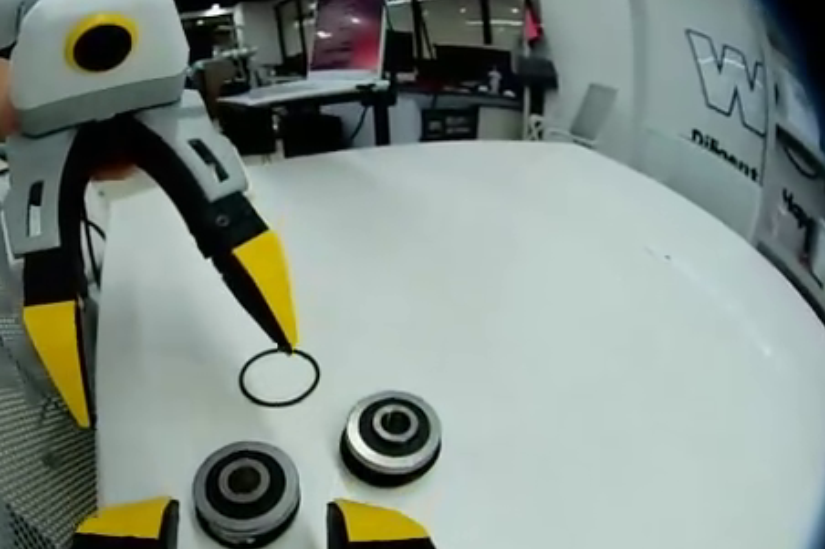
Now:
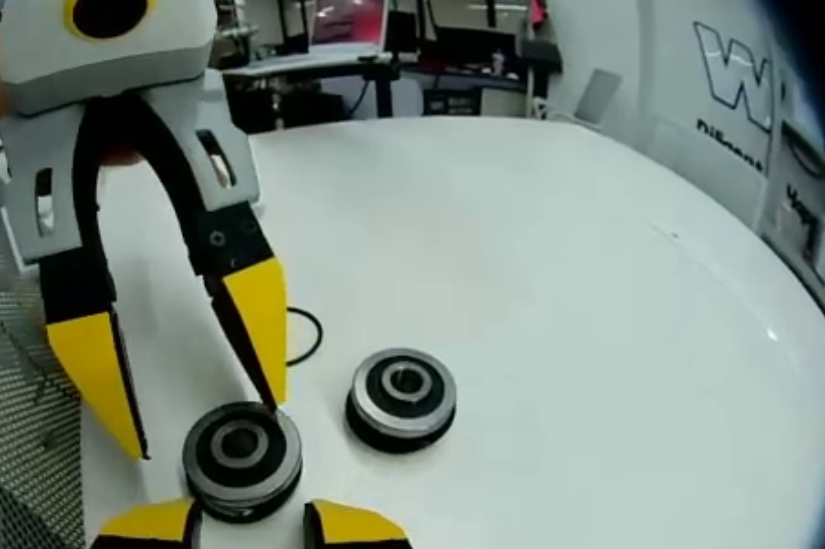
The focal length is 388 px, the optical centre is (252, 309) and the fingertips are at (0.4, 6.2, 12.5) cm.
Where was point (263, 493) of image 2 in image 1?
[265, 524]
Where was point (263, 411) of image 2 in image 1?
[264, 450]
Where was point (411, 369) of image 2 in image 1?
[400, 411]
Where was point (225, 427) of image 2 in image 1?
[231, 465]
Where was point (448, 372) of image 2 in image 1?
[434, 414]
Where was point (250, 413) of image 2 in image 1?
[253, 452]
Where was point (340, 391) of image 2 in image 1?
[334, 430]
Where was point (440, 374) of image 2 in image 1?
[427, 416]
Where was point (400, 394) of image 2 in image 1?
[389, 435]
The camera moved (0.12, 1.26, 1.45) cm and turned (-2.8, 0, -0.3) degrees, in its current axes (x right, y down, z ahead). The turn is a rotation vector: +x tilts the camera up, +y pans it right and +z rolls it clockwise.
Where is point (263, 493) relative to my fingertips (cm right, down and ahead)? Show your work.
In image 1: (265, 524)
Lens distortion: too large to triangulate
Depth ~ 11.5 cm
Right of the camera ~ 0.3 cm
Down from the camera ~ 5.9 cm
Offset = (right, down, depth) - fingertips = (0.3, 5.9, 11.5) - (0.4, 6.2, 12.5) = (-0.1, -0.3, -1.0) cm
Is that point where the fingertips would close? yes
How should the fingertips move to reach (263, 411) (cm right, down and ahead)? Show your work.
In image 1: (264, 450)
Lens distortion: too large to triangulate
Depth ~ 13.6 cm
Right of the camera = (x - centre x) * depth / focal length = (263 - 252) * 13.6 / 388 = 0.4 cm
Down from the camera = (y - centre y) * depth / focal length = (411 - 309) * 13.6 / 388 = 3.6 cm
Offset = (right, down, depth) - fingertips = (0.4, 3.6, 13.6) - (0.4, 6.2, 12.5) = (0.0, -2.6, 1.1) cm
Is that point where the fingertips would close? no
